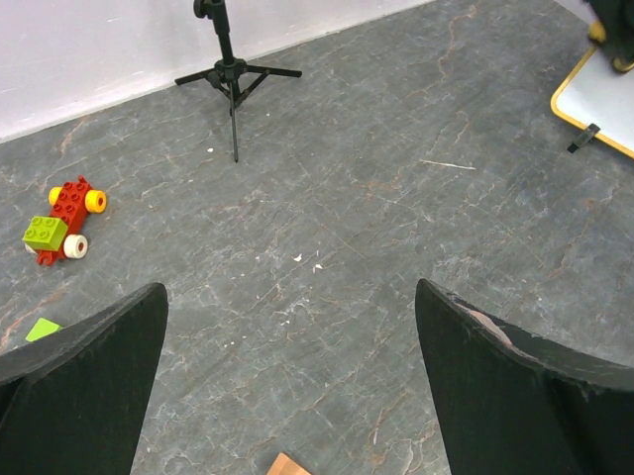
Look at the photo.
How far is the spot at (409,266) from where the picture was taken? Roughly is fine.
48 centimeters
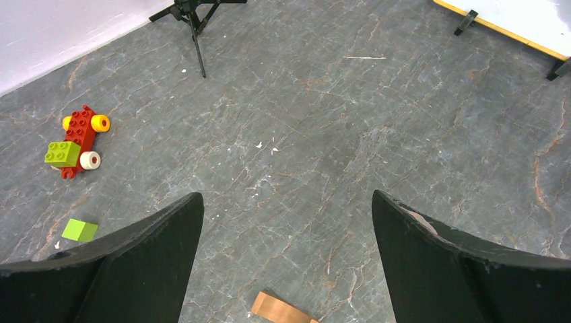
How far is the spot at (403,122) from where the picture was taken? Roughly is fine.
43 centimeters
